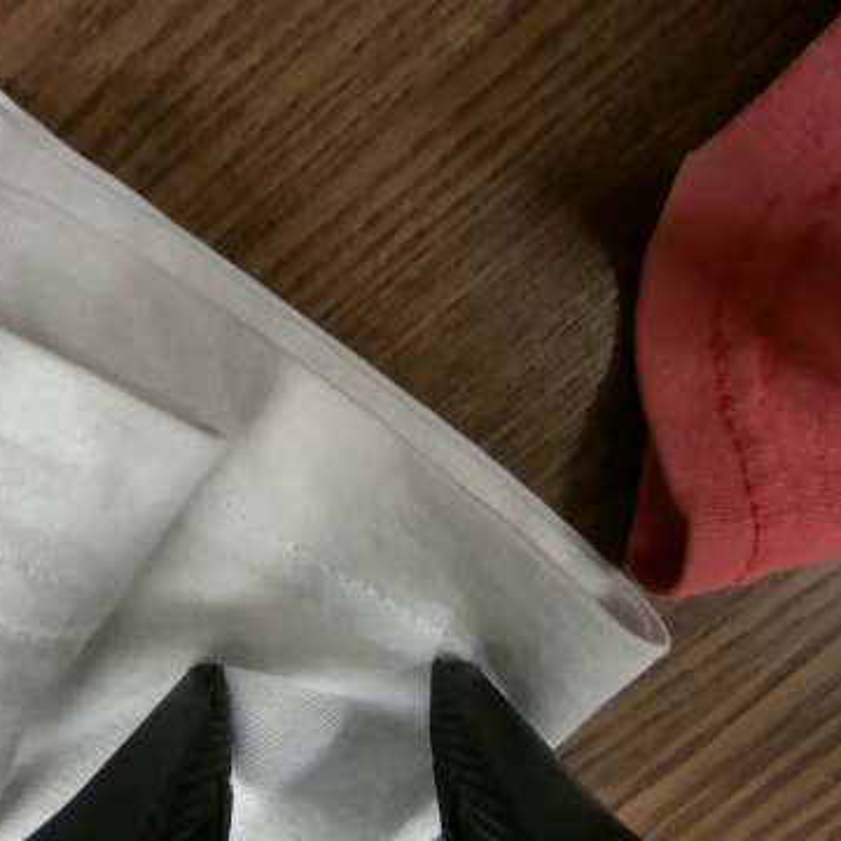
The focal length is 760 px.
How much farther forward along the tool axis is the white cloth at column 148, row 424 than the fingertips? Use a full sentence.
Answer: The white cloth lies ahead of the gripper tips, along the gripper axis, by 0.008 meters.
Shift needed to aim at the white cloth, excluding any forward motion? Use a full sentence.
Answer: Lining the jaws up with the white cloth requires a translation of 0.023 meters left and 0.034 meters up.
